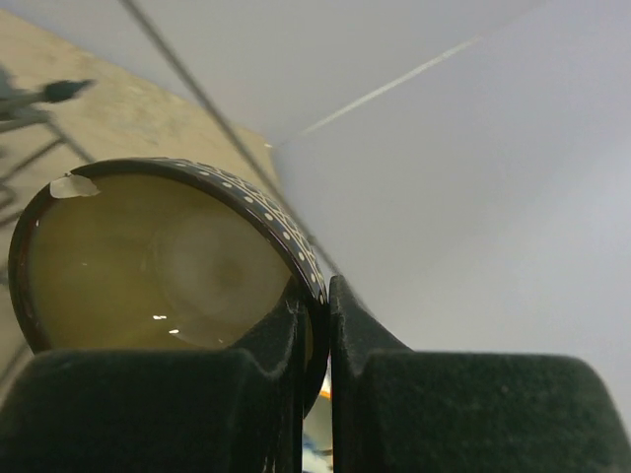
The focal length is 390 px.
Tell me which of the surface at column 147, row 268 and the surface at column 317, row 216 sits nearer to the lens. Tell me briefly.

Closer: the surface at column 147, row 268

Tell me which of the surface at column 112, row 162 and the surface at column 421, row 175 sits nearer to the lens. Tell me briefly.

Closer: the surface at column 112, row 162

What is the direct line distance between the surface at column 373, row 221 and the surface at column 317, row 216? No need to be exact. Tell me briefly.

About 98 millimetres, straight-line.

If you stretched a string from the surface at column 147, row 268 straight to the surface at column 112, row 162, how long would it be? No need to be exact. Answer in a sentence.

I get 54 millimetres.

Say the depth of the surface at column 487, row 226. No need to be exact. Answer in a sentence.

I'd say 558 millimetres.

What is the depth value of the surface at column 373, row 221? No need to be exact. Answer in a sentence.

I'd estimate 626 millimetres.

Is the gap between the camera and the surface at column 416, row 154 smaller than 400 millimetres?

Nope.

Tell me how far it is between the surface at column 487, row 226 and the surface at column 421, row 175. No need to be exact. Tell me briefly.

Straight line: 124 millimetres.

